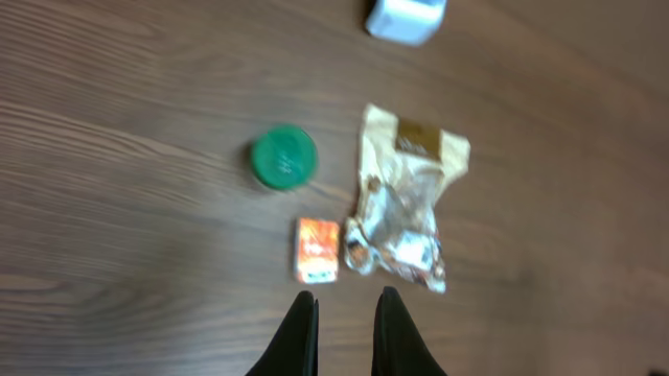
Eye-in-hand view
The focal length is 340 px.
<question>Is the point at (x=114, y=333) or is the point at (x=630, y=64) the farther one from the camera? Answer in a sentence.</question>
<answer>The point at (x=630, y=64) is deeper.</answer>
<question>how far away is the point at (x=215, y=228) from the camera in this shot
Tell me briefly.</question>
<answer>Around 39.1 centimeters.</answer>
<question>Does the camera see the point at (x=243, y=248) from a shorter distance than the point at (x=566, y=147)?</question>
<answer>Yes</answer>
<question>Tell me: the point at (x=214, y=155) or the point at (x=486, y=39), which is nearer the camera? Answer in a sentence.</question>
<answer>The point at (x=214, y=155) is closer.</answer>
